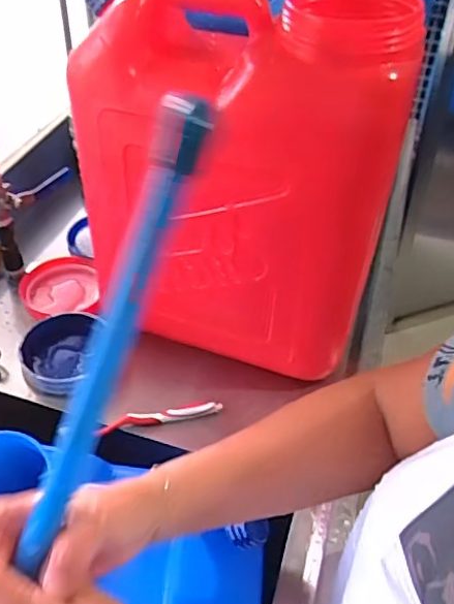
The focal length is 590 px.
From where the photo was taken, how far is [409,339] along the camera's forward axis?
2.021 m

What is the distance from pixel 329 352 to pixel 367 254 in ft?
0.436

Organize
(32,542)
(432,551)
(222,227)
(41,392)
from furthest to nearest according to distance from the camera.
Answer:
1. (41,392)
2. (222,227)
3. (32,542)
4. (432,551)

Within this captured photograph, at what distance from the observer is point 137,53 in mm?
532

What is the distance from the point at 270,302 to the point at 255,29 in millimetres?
268

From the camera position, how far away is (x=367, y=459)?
445mm

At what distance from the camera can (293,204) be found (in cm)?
55.8

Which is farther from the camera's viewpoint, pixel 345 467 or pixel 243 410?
pixel 243 410

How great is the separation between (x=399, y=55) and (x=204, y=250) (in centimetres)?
25.1

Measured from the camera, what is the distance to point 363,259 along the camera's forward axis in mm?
621

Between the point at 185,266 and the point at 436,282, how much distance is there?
5.528ft

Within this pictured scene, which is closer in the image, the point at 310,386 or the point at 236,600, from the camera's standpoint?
the point at 236,600

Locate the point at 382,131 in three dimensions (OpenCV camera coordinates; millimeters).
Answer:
(133, -147, 520)

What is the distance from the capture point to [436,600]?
0.275 m

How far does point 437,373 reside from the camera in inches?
15.59

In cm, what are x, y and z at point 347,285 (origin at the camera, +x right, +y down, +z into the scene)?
(12.8, -1.8, 64.0)

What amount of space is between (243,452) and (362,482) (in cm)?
9.7

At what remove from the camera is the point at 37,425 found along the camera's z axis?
686 millimetres

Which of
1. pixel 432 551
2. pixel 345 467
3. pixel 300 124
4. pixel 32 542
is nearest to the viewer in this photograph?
pixel 432 551

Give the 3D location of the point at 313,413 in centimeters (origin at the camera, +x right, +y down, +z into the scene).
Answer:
(6.4, 8.3, 44.7)

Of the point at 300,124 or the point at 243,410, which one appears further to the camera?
the point at 243,410

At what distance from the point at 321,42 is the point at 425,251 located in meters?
1.862

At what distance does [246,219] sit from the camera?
57.4 centimetres
